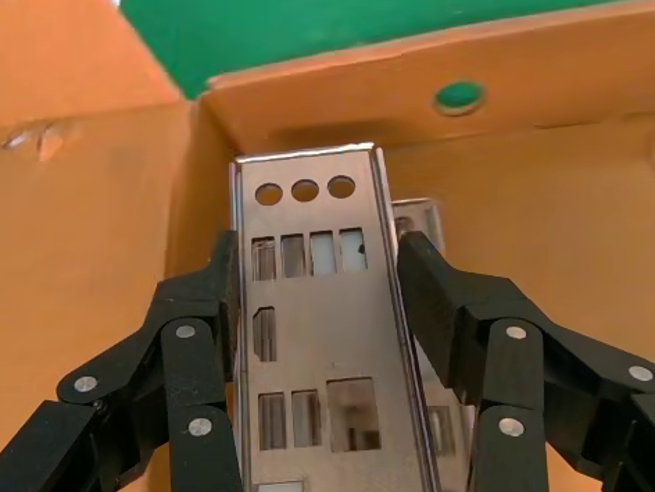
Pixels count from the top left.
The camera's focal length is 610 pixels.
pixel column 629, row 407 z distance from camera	4.2 inches
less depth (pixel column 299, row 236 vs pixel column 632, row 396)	Pixel column 632, row 396
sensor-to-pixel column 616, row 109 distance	9.4 inches
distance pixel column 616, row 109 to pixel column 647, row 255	2.3 inches
